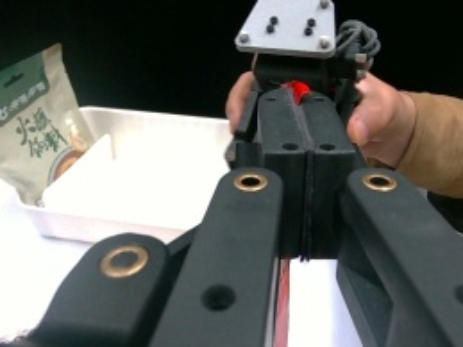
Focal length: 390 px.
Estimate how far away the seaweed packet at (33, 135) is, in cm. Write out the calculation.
Physical span ≈ 12.2 cm
Opposite edges: (1, 71), (55, 178)
Apparent span = sqrt((55 - 1)^2 + (178 - 71)^2) = 120 px
Depth = focal length * physical span / apparent span = 390 * 12.2 / 120 = 39.6 cm
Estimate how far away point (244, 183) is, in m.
0.079
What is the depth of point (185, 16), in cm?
99.9
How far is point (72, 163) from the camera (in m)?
0.440
